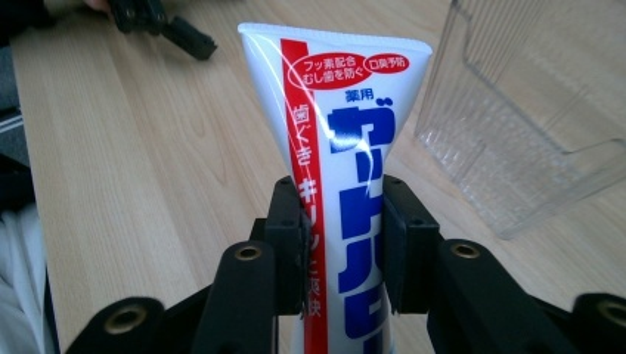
Camera-to-pixel (448, 22) range? Measure in cm. -> Pixel (448, 22) sits about 16 centimeters away.
In three-dimensional space, how far apart are pixel (250, 136) and pixel (489, 21)? Measure in cm. -> The distance is about 19 centimeters.
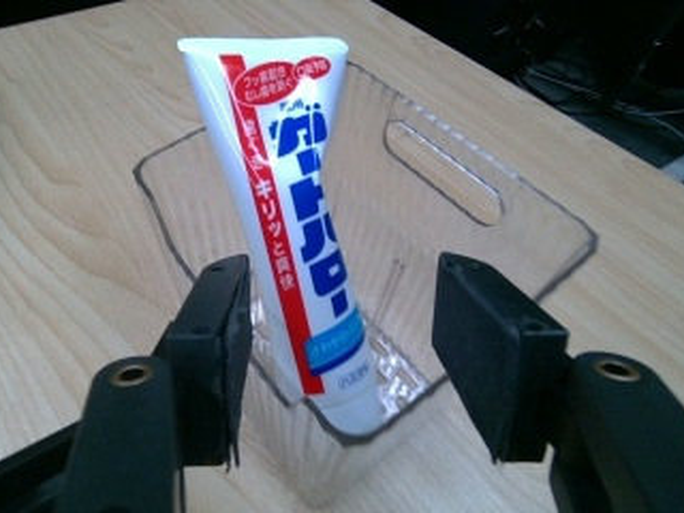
Camera-to-pixel (1, 178) range? Measure in cm. -> Pixel (1, 178) sits about 27 centimeters away.
In three-dimensional space, how far apart are pixel (48, 236) and pixel (597, 54)? Measure in cm. -> The distance is about 182 centimeters.
